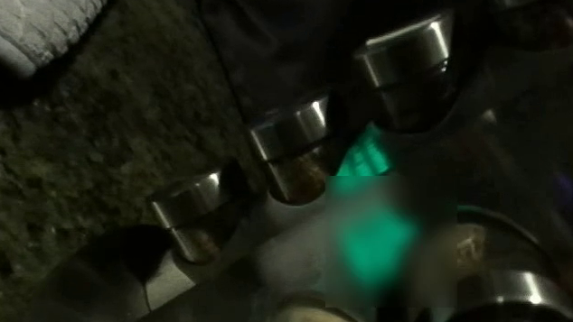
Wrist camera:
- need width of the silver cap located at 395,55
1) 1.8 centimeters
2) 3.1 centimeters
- 1) 1.8 centimeters
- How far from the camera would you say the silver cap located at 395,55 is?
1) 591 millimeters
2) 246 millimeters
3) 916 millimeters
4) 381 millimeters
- 2) 246 millimeters
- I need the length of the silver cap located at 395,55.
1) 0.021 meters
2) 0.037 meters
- 2) 0.037 meters
